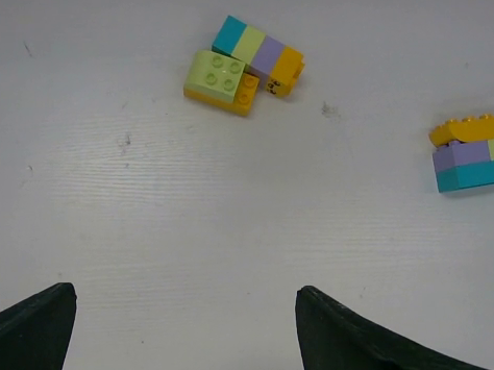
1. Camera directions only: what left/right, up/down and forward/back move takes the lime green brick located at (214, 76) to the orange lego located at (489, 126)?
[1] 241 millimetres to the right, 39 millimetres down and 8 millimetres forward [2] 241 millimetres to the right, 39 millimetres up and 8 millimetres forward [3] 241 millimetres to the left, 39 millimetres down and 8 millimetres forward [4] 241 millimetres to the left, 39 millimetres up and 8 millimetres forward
[1] 241 millimetres to the right, 39 millimetres down and 8 millimetres forward
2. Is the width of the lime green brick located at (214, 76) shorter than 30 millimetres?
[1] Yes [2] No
[2] No
